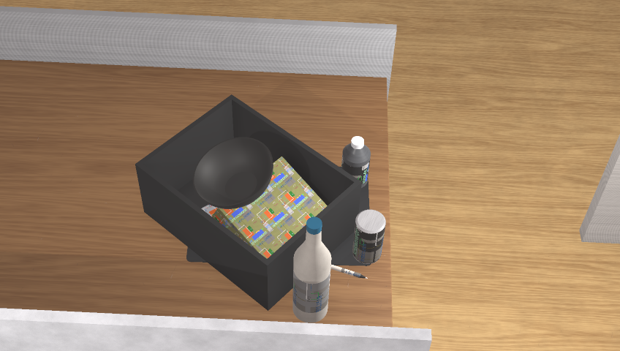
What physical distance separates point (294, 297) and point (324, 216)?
0.597ft

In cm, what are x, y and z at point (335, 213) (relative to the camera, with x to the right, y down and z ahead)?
(5.6, 8.3, 191.1)

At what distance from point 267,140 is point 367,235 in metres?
0.351

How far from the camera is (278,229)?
196.3cm

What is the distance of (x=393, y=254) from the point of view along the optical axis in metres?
2.830

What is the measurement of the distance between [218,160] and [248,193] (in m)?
0.110

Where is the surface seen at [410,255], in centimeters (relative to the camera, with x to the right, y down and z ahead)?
(32.2, 25.6, 283.0)

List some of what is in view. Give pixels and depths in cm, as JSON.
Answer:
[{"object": "can", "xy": [368, 236], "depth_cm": 191.2}, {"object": "bowl", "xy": [233, 172], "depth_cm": 198.9}]

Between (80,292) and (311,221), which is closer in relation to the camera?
(311,221)

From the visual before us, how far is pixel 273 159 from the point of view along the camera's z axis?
211.3 cm

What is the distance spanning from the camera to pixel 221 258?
1919 mm

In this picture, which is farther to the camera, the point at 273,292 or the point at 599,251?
the point at 599,251

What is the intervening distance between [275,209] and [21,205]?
1.997 ft

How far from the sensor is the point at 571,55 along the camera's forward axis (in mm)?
3480

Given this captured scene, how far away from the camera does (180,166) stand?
207.1 centimetres

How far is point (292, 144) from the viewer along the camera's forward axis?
201.5 centimetres

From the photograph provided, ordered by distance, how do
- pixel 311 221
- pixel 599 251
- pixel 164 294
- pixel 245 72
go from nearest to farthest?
1. pixel 311 221
2. pixel 164 294
3. pixel 245 72
4. pixel 599 251

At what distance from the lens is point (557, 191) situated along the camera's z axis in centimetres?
301.9
